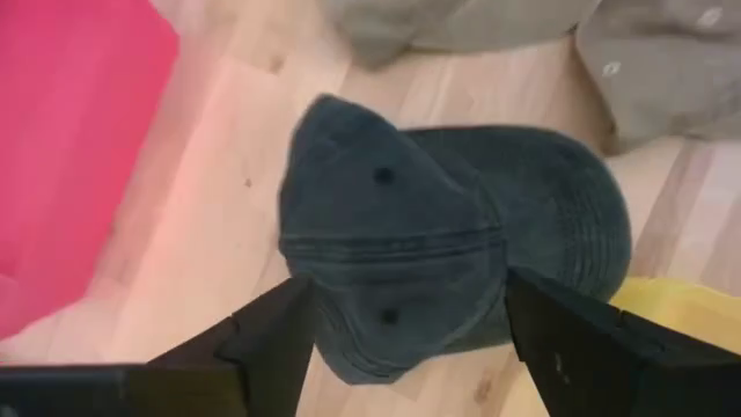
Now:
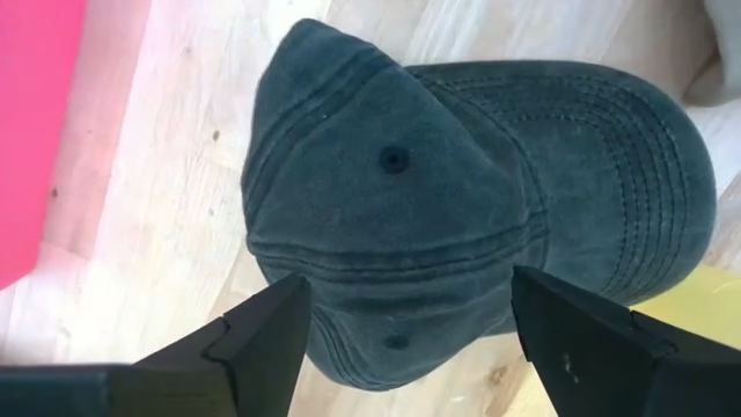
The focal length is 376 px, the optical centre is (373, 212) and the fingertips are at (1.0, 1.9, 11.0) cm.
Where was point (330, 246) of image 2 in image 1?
[340, 235]
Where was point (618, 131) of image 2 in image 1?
[549, 171]
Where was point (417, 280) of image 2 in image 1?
[404, 261]
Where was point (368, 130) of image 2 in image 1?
[366, 157]
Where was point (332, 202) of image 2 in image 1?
[342, 205]
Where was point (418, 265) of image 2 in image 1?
[404, 249]
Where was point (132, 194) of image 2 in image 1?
[176, 232]
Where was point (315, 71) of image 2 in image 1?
[331, 123]
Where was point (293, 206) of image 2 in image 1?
[314, 210]
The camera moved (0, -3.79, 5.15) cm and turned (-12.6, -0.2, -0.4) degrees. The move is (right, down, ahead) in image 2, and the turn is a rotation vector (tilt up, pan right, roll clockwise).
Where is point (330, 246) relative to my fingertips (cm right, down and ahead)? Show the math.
Match in image 1: (340, 235)
Lens distortion: small
With the camera's turn undone = (340, 235) rotated by (12.6, 0.2, 0.4) degrees = (341, 152)
Shift in y = 152 - 246 = -94 px
Pixels from centre = 152 - 212 = -60 px
Depth = (focal length × move down - pixels from centre × move ahead) / shift = (376 × (-3.79) - (-60) × 5.15) / (-94) = (-1425.04 - (-309)) / (-94) = -1116.04 / (-94) = 11.9 cm
Right of the camera = (x - centre x) × depth / focal length = (330 - 373) × 11.9 / 376 = -1.4 cm
Down from the camera = (y - centre y) × depth / focal length = (246 - 212) × 11.9 / 376 = 1.1 cm
Offset = (right, down, depth) - fingertips = (-1.4, 1.1, 11.9) - (1.0, 1.9, 11.0) = (-2.4, -0.8, 0.9) cm
Would the fingertips close on that exact spot? maybe
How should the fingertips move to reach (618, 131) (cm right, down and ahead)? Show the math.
Match in image 1: (549, 171)
Lens distortion: small
With the camera's turn undone = (549, 171) rotated by (12.6, 0.2, 0.4) degrees = (560, 85)
Shift in x = 560 - 618 = -58 px
Pixels from centre = 560 - 373 = 187 px
Depth = (focal length × move right - pixels from centre × move ahead) / shift = (376 × 0 - 187 × 5.15) / (-58) = (0 - 963.05) / (-58) = -963.05 / (-58) = 16.6 cm
Right of the camera ≈ 11.0 cm
Down from the camera ≈ -3.6 cm
Offset = (right, down, depth) - fingertips = (11.0, -3.6, 16.6) - (1.0, 1.9, 11.0) = (10.0, -5.5, 5.6) cm
Would the fingertips close on that exact spot? no
